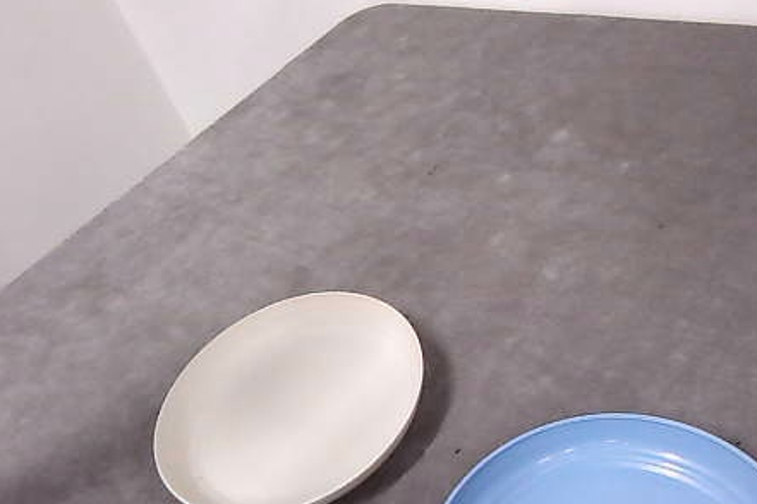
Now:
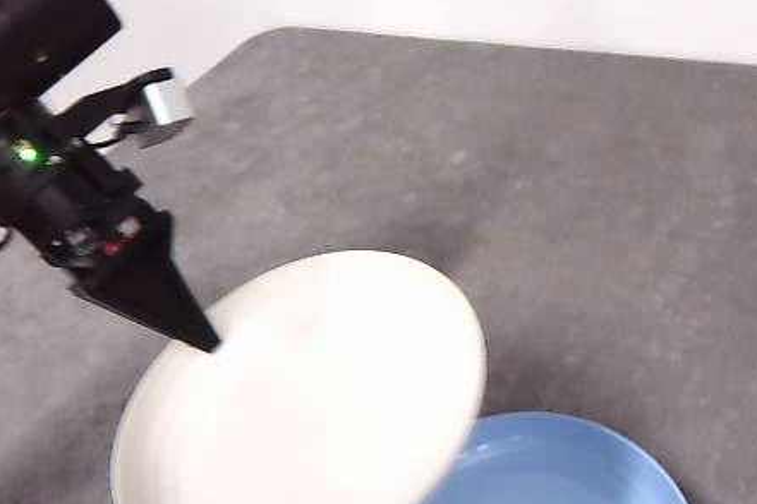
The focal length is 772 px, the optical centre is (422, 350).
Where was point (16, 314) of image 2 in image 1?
[106, 288]
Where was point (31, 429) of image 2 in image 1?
[111, 403]
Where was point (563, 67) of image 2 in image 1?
[681, 40]
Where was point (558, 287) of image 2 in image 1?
[665, 276]
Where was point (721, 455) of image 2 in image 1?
out of view
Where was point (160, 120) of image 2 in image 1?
moved
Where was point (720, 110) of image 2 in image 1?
out of view
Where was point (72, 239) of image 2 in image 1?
moved
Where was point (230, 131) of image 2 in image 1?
[324, 109]
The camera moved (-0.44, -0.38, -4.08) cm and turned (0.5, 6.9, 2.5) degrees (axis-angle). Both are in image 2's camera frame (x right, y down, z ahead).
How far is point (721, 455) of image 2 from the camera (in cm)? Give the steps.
In image 1: out of view, so can't triangulate
Estimated depth ≈ 48.1 cm
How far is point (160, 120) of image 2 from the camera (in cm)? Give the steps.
In image 1: it moved, so can't triangulate
Estimated depth ≈ 41.8 cm
